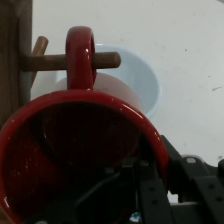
How far into the scene is the point at (80, 55), counting from the camera? Tell me briefly.
About 16.2 centimeters.

Now find how far the point at (136, 5) is from the point at (35, 176). Tell me briefly.
About 56.1 centimeters, straight-line.

In this picture, how far from the camera is the point at (35, 176)? Tell me briefly.
19.9 centimeters, roughly.

How far away does the point at (200, 4) sit from the point where this was shot? Tell me briefly.
74.0 centimeters from the camera.

What's the camera's distance to the point at (173, 81)? Tell me briefly.
The camera is 59.1 centimeters from the point at (173, 81).

Work out how far the point at (136, 5) is from the camera's viewpoint. Tell me briefly.
The depth is 68.1 centimeters.

